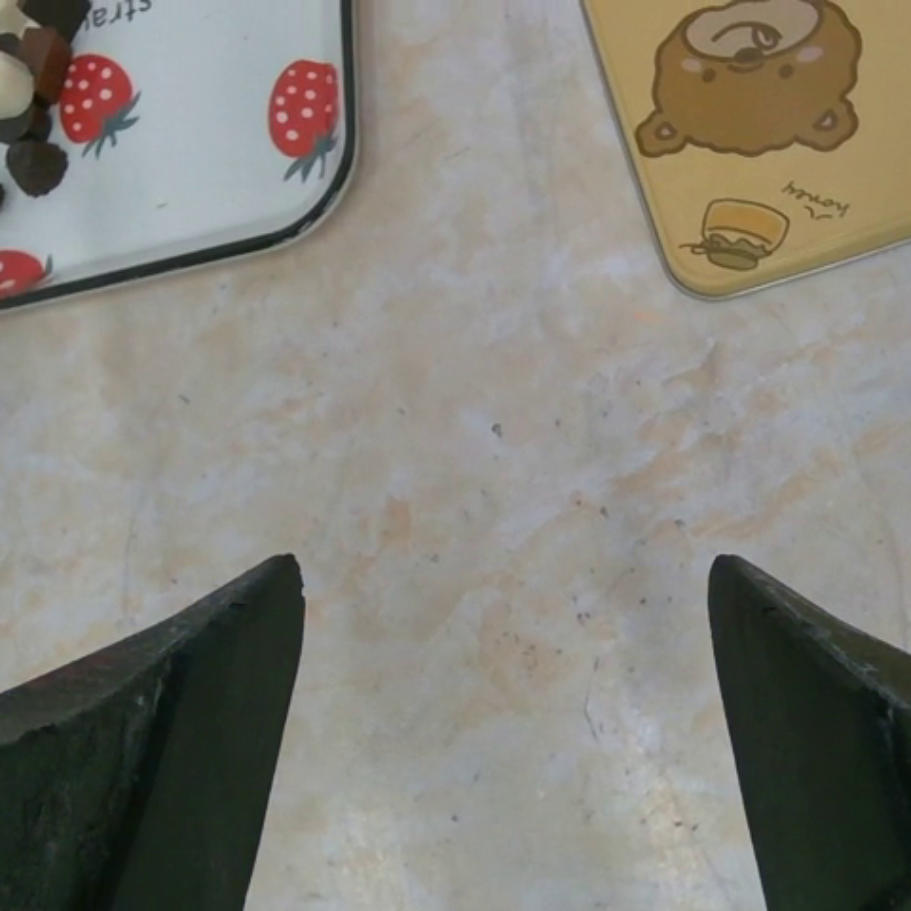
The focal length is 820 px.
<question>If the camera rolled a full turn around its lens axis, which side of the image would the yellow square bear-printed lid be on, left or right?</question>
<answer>right</answer>
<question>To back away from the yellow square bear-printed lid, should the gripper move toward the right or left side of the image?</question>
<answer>left</answer>
